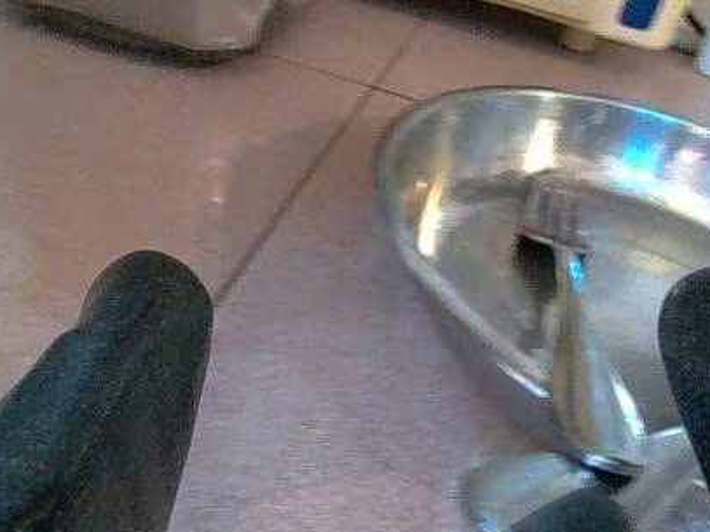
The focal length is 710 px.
Of the spot at [463, 440] and the spot at [56, 156], the one nearer the lens is the spot at [463, 440].
Between the spot at [136, 163] and the spot at [252, 449], the one that comes first in depth is the spot at [252, 449].
From the viewpoint of this photo, the spot at [95, 63] is 27.4 centimetres away.
